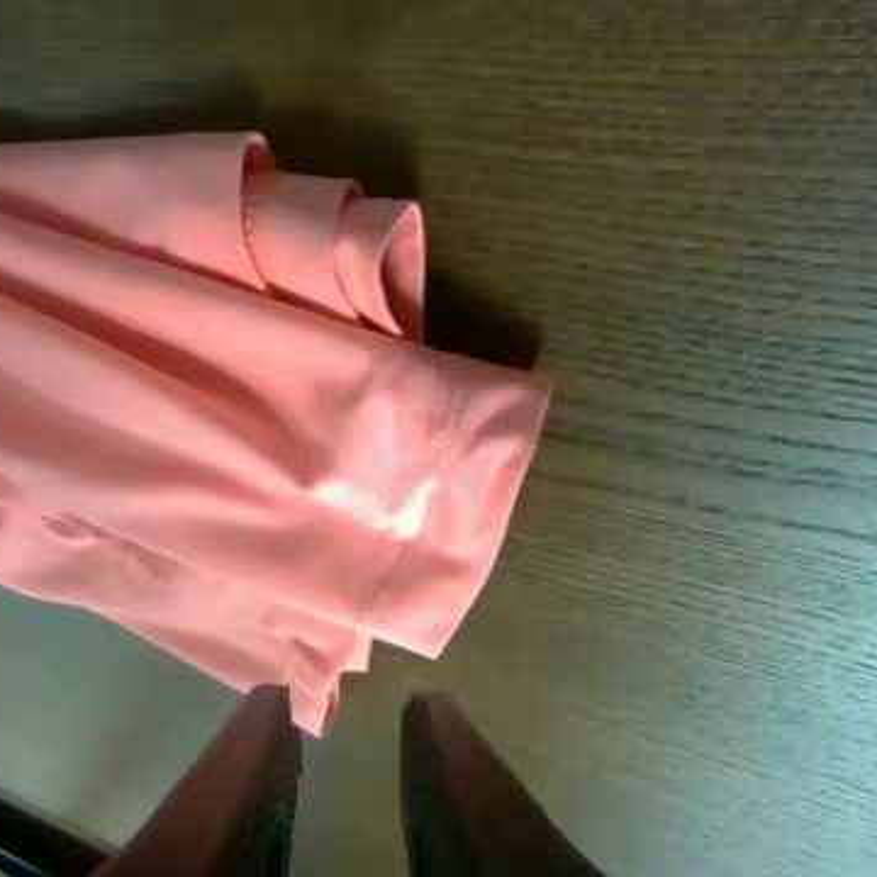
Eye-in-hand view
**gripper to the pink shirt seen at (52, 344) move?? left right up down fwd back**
Left: 6.6cm; up: 1.6cm; forward: 9.7cm

